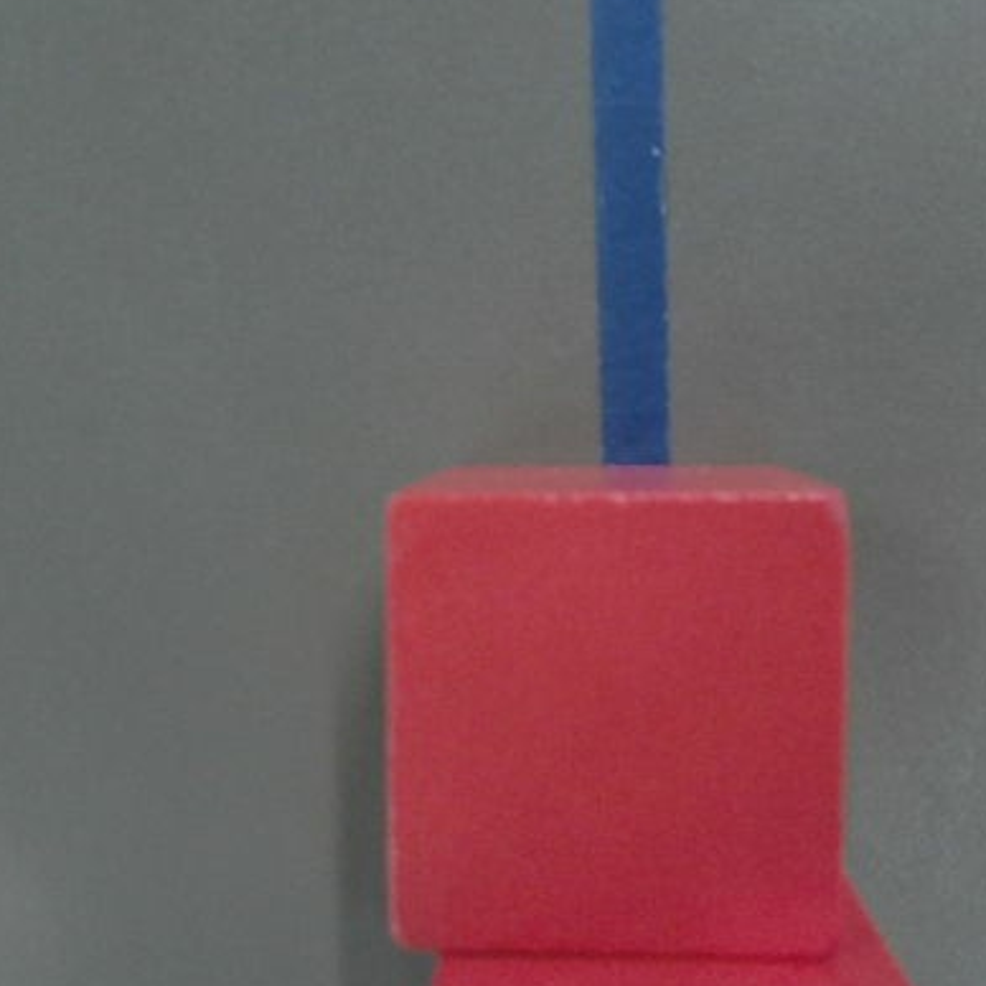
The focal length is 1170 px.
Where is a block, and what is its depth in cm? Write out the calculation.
Location: (618, 641)
Edges: (390, 711), (844, 711)
Size in the image = 844 - 390 = 454 px
True size ≈ 4.8 cm
Depth = focal length * true size / size in the image = 1170 * 4.8 / 454 = 12.4 cm
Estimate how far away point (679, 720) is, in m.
0.125
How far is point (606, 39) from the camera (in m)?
0.165
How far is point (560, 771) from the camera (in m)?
0.126
